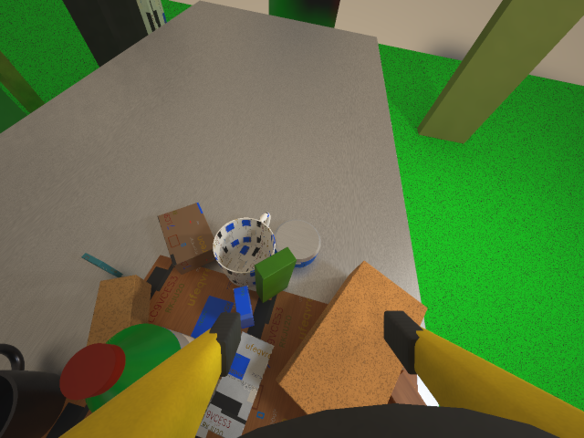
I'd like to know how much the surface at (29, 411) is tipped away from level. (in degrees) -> 87
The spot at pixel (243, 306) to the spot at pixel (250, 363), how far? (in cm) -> 8.2
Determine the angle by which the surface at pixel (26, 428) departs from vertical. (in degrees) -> 4
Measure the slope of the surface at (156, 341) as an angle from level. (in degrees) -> 60
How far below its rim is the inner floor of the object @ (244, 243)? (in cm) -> 8.2
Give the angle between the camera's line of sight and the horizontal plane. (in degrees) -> 56
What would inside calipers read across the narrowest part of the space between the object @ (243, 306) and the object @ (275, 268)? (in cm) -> 1.3
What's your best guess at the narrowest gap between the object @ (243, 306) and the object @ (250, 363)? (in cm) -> 0.6
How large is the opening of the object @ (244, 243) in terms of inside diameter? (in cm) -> 8.4
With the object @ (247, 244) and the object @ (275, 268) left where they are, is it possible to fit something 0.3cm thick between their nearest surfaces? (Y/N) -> Y.
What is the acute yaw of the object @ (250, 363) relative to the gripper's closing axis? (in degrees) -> 69
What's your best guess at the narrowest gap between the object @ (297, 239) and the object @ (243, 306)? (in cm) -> 7.9
